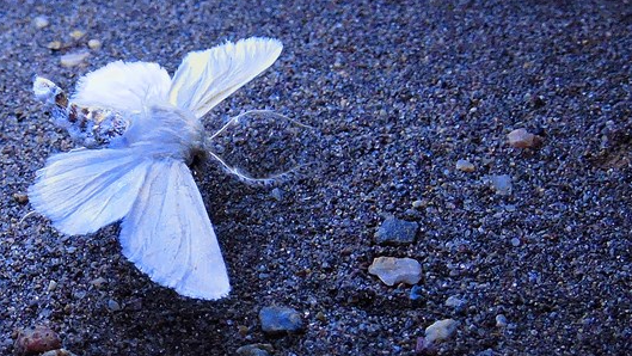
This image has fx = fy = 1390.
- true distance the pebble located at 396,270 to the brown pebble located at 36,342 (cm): 5
